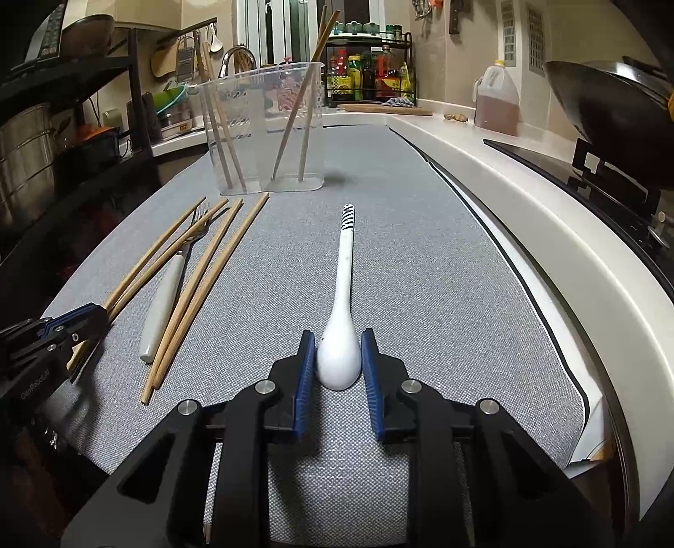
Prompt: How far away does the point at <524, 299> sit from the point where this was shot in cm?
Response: 14.3 cm.

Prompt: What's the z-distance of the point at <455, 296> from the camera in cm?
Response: 15.3 cm.

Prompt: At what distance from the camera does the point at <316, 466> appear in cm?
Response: 8.2 cm.

